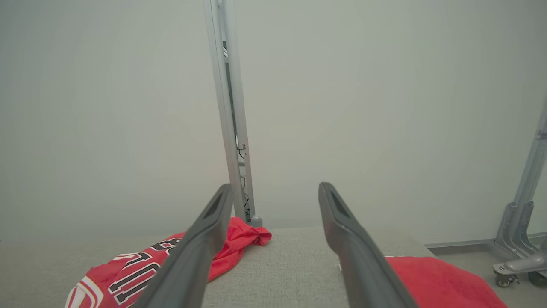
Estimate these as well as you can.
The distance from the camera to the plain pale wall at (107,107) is 24.3 inches.
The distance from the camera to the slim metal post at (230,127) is 25.7 inches.
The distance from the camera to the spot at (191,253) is 2.6 inches.
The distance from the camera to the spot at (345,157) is 26.7 inches.
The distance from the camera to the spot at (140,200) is 27.9 inches.
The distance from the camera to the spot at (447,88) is 23.9 inches.
